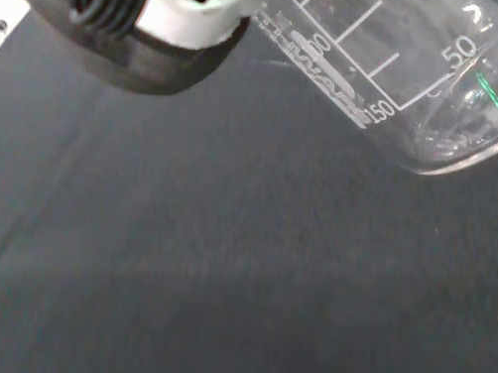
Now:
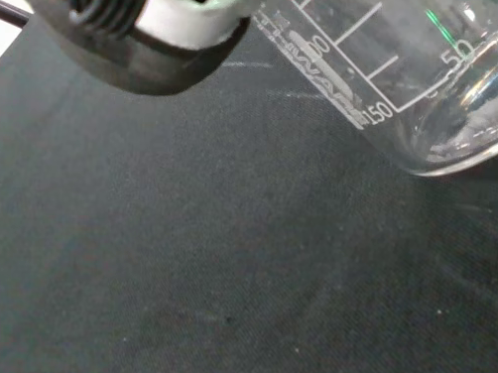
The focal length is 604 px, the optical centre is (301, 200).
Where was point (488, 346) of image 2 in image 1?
[466, 244]
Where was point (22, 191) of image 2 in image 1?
[91, 143]
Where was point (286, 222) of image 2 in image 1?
[336, 176]
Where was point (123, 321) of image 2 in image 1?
[216, 236]
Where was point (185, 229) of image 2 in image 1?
[256, 177]
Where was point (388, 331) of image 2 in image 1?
[409, 238]
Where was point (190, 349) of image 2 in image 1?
[274, 251]
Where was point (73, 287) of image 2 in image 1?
[166, 214]
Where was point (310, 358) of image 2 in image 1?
[359, 253]
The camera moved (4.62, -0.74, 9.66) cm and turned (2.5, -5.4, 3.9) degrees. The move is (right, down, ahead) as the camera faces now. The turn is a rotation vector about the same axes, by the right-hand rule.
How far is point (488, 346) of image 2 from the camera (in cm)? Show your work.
Same point in image 1: (466, 244)
Lens distortion: small
Without the rotation = (466, 244) rotated by (-2.5, 5.4, -3.9) degrees = (533, 259)
Disparity in y = 259 − 346 = -87 px
Pixels from centre = 259 − 200 = 59 px
Depth = (focal length × move down − pixels from centre × move ahead) / disparity = (604 × (-0.74) − 59 × 9.66) / (-87) = (-446.96 − 569.94) / (-87) = -1016.9 / (-87) = 11.7 cm
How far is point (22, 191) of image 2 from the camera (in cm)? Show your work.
Same point in image 1: (91, 143)
Lens distortion: small
Without the rotation = (91, 143) rotated by (-2.5, 5.4, -3.9) degrees = (151, 183)
Disparity in x = 151 − 22 = 129 px
Pixels from centre = 151 − 301 = -150 px
Depth = (focal length × move right − pixels from centre × move ahead) / disparity = (604 × 4.62 − (-150) × 9.66) / 129 = (2790.48 − (-1449)) / 129 = 4239.48 / 129 = 32.9 cm
